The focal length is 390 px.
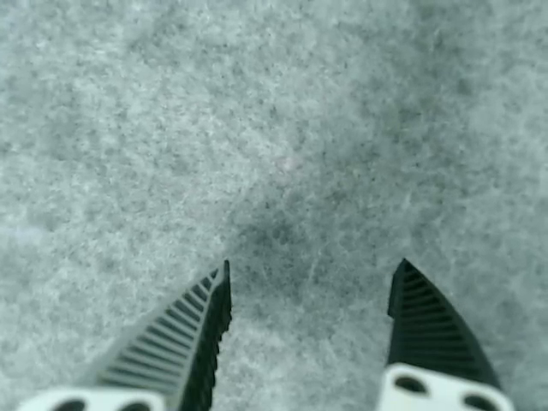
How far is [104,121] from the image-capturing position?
11.7 centimetres

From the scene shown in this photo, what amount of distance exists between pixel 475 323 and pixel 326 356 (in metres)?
0.055

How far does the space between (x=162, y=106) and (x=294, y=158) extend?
0.142ft

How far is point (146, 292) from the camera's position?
13.1cm

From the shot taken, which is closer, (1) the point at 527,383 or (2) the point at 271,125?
(2) the point at 271,125

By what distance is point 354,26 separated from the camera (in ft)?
0.377

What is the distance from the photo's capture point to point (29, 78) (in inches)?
4.45

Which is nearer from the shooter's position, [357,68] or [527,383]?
[357,68]

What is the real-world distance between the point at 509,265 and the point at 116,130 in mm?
138

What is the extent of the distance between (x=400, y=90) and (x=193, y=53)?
0.063 metres

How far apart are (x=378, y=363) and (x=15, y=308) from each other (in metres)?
0.128

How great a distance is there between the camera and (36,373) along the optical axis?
13.7cm

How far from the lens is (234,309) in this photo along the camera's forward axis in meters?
0.135

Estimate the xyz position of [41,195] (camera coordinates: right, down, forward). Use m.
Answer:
(-0.073, -0.001, 0.121)

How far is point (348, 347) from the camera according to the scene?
0.461ft

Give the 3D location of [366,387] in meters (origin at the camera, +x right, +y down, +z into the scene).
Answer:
(0.034, 0.070, 0.145)

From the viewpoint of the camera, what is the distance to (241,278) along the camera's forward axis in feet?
0.433

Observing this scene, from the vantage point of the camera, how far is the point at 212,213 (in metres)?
0.126

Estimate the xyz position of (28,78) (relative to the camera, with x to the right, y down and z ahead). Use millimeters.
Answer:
(-72, -35, 113)

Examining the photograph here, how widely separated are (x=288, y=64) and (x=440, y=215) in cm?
7.0
